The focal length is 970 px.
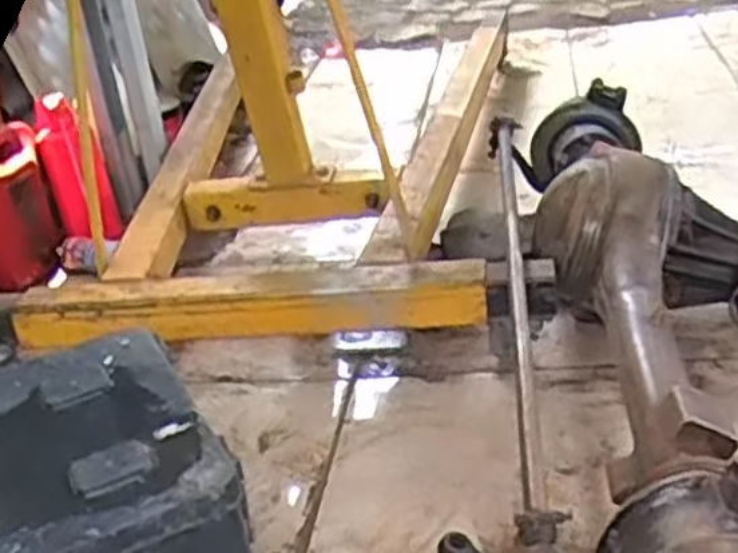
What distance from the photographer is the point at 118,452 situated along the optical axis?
0.97 metres

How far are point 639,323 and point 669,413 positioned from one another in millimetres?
208

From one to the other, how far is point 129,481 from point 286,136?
820 millimetres

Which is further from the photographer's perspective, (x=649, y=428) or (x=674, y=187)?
(x=674, y=187)

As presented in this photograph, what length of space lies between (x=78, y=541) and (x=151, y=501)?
73mm

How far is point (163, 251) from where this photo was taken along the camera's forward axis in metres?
1.56

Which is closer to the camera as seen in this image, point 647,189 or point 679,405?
point 679,405

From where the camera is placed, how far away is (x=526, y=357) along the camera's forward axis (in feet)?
3.61

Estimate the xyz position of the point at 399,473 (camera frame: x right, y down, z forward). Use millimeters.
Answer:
(39, 255, 1251)

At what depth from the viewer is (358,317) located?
4.592 ft

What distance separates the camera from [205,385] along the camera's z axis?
149.9cm

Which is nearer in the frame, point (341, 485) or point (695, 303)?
point (341, 485)

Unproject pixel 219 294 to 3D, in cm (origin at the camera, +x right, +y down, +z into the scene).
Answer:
(-20.9, 2.5, 137.3)

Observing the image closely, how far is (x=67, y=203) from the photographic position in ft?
6.16

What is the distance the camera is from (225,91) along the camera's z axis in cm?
215.4

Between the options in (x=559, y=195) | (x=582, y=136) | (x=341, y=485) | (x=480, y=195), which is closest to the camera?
(x=341, y=485)

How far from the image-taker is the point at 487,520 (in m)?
1.15

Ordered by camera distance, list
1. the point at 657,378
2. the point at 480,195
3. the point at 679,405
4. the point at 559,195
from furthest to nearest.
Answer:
the point at 480,195 > the point at 559,195 > the point at 657,378 > the point at 679,405

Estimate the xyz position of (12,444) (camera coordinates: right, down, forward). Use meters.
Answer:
(-0.373, 0.176, 1.032)

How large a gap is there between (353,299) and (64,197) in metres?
0.76

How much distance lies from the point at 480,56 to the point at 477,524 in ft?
4.59

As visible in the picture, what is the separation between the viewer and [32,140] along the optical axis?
1.82 meters

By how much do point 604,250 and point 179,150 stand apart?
97.0 centimetres
